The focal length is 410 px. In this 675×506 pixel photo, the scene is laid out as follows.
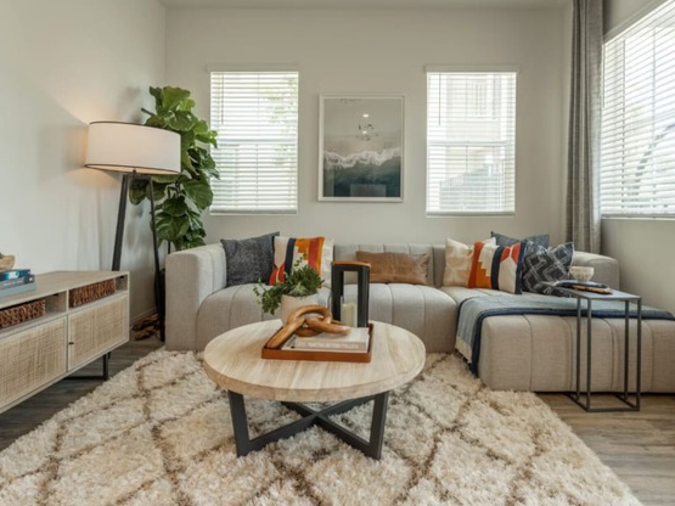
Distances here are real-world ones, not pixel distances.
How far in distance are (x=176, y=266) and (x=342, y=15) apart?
8.95 ft

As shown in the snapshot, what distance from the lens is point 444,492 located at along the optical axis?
1340mm

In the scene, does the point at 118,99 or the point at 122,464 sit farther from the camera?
the point at 118,99

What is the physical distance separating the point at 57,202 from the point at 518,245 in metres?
3.12

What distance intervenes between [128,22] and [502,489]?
13.0ft

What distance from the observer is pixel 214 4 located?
376cm

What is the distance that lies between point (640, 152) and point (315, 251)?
240 cm

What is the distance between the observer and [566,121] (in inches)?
143

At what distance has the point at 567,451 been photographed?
1570 mm

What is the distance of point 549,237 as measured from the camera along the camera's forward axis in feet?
11.1

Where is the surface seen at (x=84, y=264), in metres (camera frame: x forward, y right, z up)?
(2.87, -1.73, -0.08)

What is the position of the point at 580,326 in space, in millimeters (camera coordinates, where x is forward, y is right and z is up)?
(2116, 1290, -390)

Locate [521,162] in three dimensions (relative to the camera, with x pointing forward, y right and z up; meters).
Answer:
(3.73, 1.71, 0.84)

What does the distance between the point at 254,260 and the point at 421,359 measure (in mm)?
1967

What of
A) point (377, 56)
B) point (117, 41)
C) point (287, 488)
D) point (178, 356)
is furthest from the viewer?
point (377, 56)

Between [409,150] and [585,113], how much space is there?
144 cm

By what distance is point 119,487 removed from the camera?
139 cm

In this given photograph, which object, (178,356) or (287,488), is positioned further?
(178,356)

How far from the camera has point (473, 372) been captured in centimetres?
234

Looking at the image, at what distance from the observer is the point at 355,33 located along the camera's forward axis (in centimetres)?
375

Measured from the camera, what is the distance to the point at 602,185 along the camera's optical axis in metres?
3.14

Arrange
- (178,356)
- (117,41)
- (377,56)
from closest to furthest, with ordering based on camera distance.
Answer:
(178,356)
(117,41)
(377,56)
